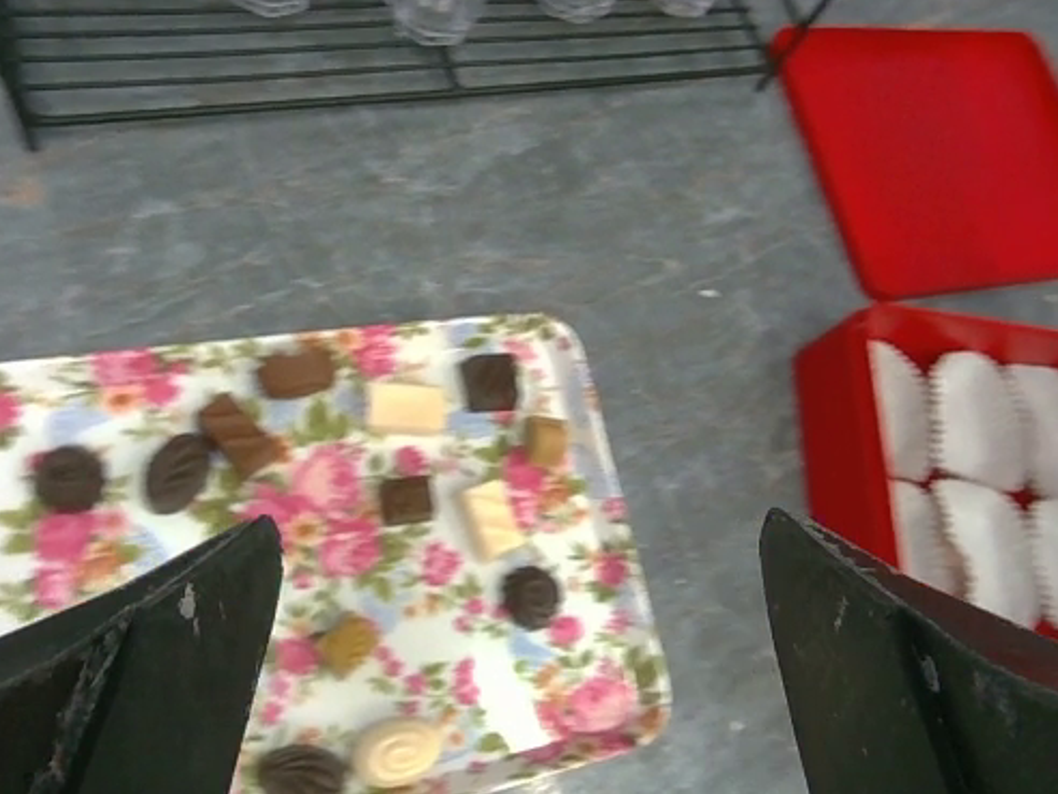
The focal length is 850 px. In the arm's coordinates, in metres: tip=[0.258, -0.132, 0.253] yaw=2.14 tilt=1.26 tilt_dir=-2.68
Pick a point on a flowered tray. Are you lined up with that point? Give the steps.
Flowered tray: pixel (555, 698)
Going straight down, the gripper lands at: (362, 666)
Gap right in the image ≈ 0.088 m
Gap up in the image ≈ -0.011 m
Image right, in the arm's axes = (cos(yaw), sin(yaw)) = (cos(2.14), sin(2.14)) = (-0.539, 0.842)
Image up, in the arm's axes = (-sin(yaw), cos(yaw)) = (-0.842, -0.539)
Move = gap right · image right + gap up · image up = 0.088 · (-0.539, 0.842) + (-0.011) · (-0.842, -0.539) = (-0.038, 0.080) m
New position = tip + move = (0.258, -0.132) + (-0.038, 0.080) = (0.220, -0.052) m
Length of the move = √((-0.038)² + 0.080²) = 0.089 m
Lined up (within 0.02 m)? 0.089 ≥ 0.02, so no
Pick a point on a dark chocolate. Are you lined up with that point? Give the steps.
Dark chocolate: pixel (489, 373)
Going straight down, the gripper lands at: (362, 666)
Gap right in the image ≈ 0.051 m
Gap up in the image ≈ 0.137 m
Image right, in the arm's axes = (cos(yaw), sin(yaw)) = (cos(2.14), sin(2.14)) = (-0.539, 0.842)
Image up, in the arm's axes = (-sin(yaw), cos(yaw)) = (-0.842, -0.539)
Move = gap right · image right + gap up · image up = 0.051 · (-0.539, 0.842) + 0.137 · (-0.842, -0.539) = (-0.143, -0.031) m
New position = tip + move = (0.258, -0.132) + (-0.143, -0.031) = (0.115, -0.163) m
Length of the move = √((-0.143)² + (-0.031)²) = 0.146 m
Lined up (within 0.02 m)? 0.146 ≥ 0.02, so no
